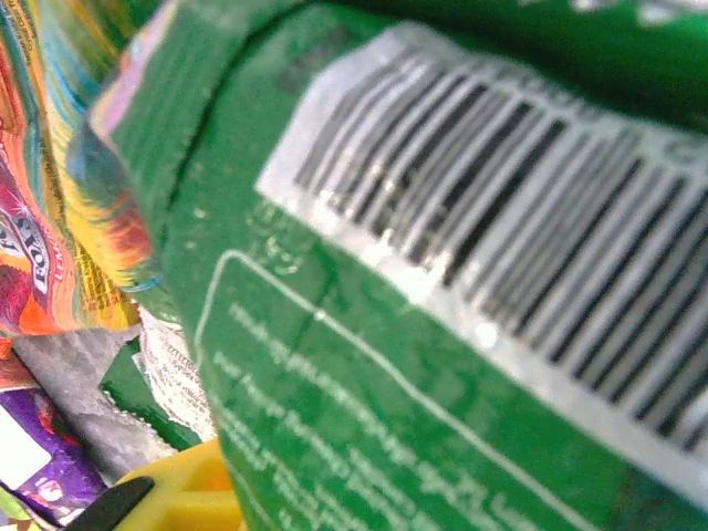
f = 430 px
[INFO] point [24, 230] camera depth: 137 mm
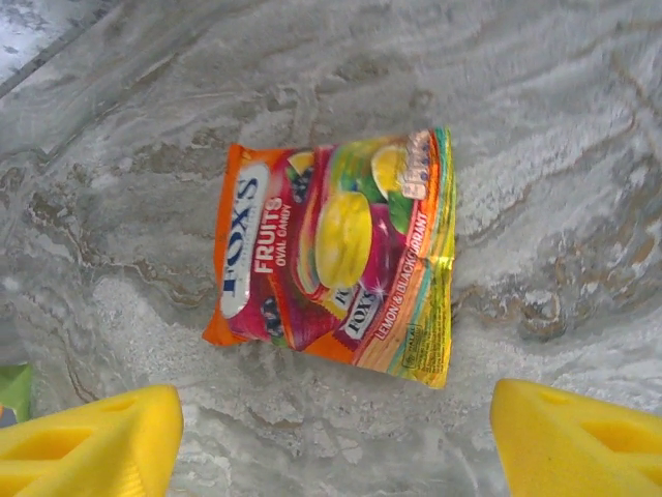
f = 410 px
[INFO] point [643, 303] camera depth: 177 mm
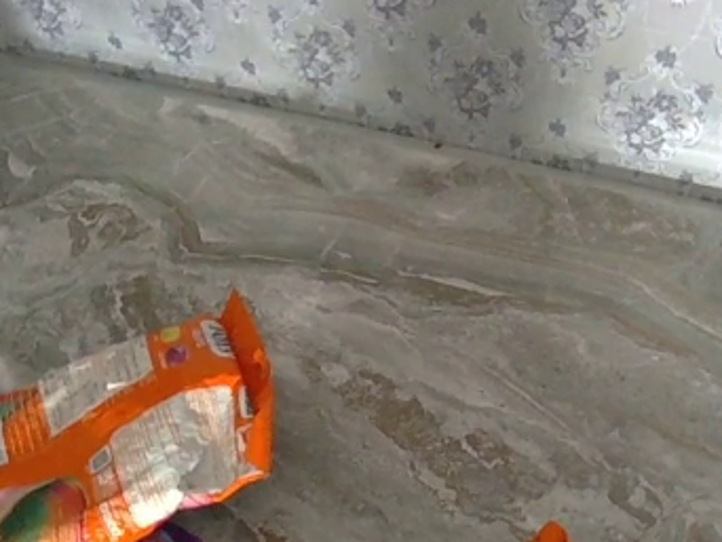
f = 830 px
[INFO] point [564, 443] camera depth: 404 mm
